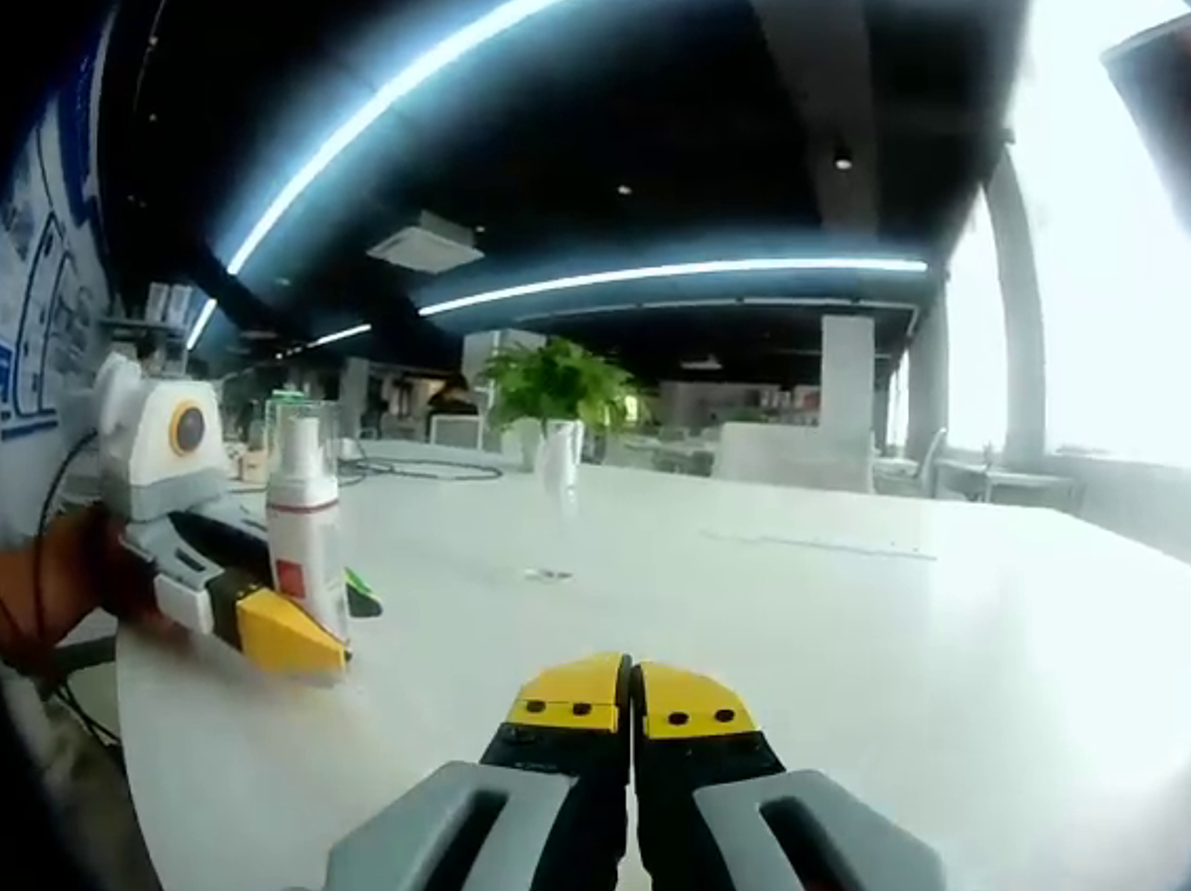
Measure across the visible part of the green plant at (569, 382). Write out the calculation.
Physical size ≈ 32.6 cm
Endpoints: (487, 379), (632, 385)
Size in the image = √((632 − 487)² + (385 − 379)²) = 145 px
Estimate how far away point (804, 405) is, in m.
5.058
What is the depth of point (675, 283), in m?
4.430
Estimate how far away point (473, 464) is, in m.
1.112
